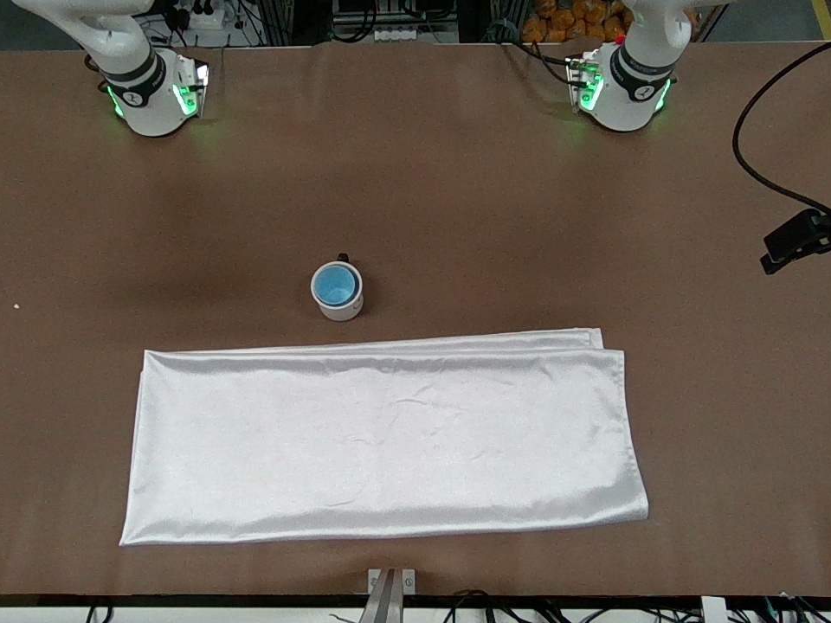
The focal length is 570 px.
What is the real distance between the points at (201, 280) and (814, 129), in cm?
136.5
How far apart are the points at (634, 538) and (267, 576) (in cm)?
62.9
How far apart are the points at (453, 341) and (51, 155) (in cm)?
98.2
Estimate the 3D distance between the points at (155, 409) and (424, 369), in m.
0.503
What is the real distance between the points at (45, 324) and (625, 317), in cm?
114.4
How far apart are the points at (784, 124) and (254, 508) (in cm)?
137.3
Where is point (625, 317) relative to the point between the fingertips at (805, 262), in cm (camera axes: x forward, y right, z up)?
47.8, 0.2, -6.7
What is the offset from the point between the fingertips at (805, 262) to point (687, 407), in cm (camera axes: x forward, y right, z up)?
41.6, 9.0, -23.0
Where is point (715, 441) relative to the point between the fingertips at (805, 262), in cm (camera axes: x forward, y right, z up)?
39.2, 12.7, -28.8
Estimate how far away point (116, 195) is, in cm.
123.1
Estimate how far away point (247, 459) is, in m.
1.032
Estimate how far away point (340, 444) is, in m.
1.035
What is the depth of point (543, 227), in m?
1.182
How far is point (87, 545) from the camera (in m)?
0.992
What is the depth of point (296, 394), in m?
1.071
